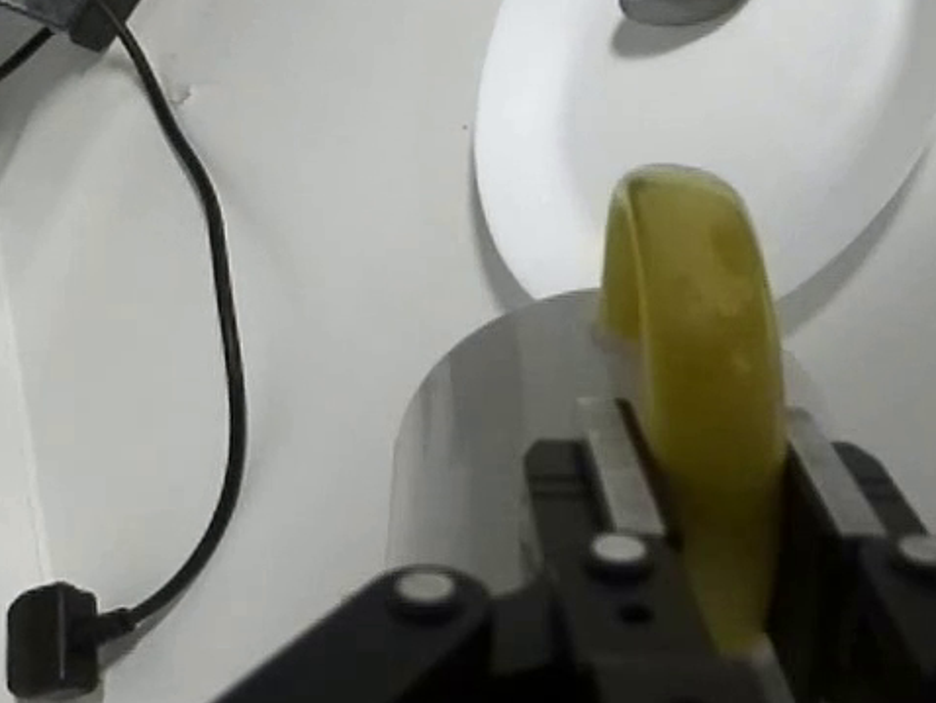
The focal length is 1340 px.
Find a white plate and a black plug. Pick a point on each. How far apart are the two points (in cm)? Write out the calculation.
White plate: pixel (786, 102), depth ≈ 39.9 cm
Black plug: pixel (53, 615), depth ≈ 59.6 cm
Gap across the image ≈ 33.5 cm
Depth gap = 59.6 - 39.9 = 19.7 cm
Total distance = sqrt(gap across the image^2 + depth gap^2) = sqrt(33.5^2 + 19.7^2) = 38.9 cm
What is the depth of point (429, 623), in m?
0.116
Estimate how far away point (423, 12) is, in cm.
54.8
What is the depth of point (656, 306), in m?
0.158
